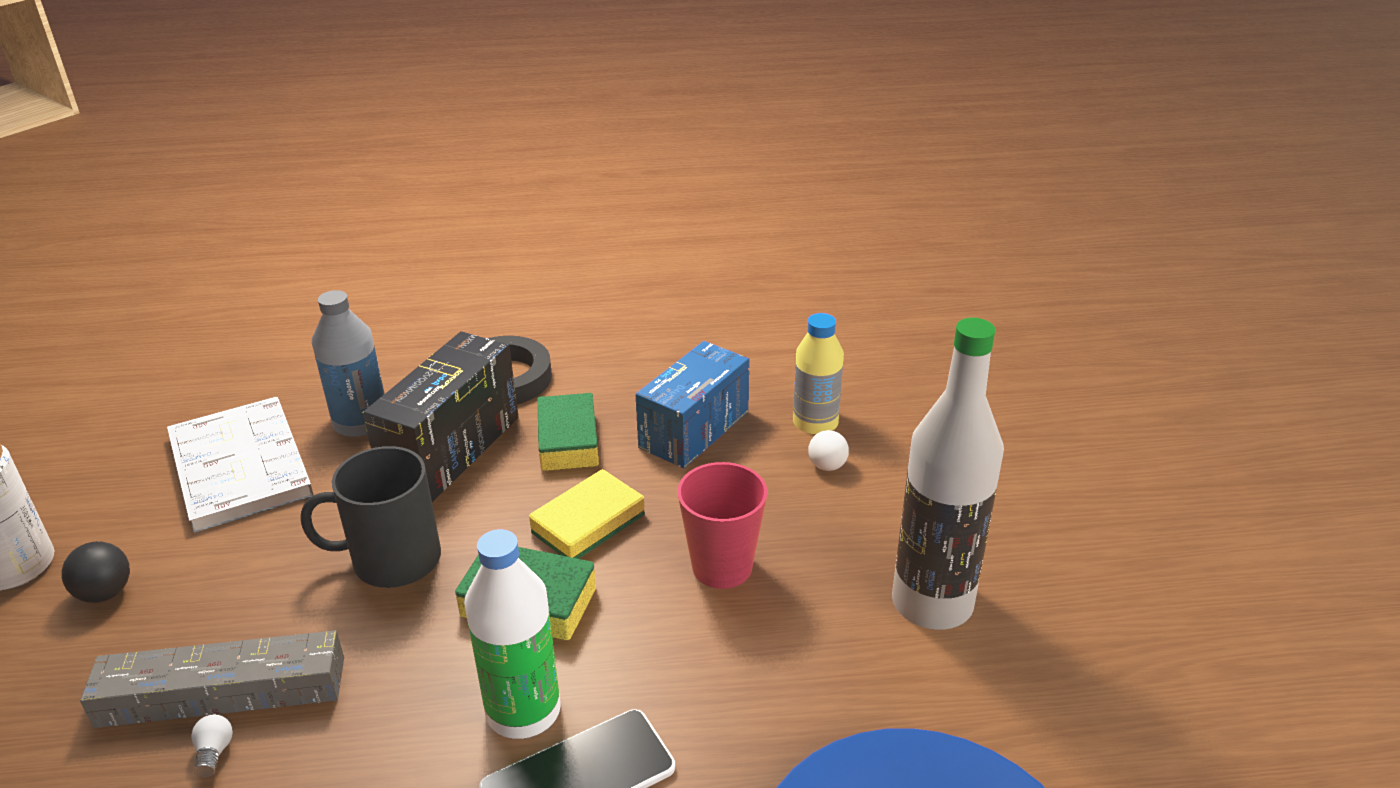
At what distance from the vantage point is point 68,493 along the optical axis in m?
1.20

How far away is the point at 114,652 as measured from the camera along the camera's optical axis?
1017 mm

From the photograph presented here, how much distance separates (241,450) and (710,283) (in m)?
0.63

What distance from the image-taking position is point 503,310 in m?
1.48

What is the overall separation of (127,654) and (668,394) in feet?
1.83

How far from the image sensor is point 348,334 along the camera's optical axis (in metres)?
1.21

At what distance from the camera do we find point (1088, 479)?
119.7 cm

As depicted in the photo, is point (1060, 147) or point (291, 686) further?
point (1060, 147)

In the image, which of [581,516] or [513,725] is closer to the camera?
[513,725]

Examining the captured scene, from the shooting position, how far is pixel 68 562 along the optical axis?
3.406ft

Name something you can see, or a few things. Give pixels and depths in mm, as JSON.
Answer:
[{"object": "box", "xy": [448, 407], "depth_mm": 1159}]

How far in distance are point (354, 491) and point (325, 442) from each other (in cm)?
19.6

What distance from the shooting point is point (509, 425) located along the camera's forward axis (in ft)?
4.20

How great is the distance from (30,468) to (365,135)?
2.974 ft

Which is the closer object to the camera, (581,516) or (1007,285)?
(581,516)

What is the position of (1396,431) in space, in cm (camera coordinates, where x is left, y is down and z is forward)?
(-77.4, 4.2, 125.9)

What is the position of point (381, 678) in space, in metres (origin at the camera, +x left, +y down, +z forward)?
(0.278, 0.249, 0.990)

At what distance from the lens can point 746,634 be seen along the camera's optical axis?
3.370 ft
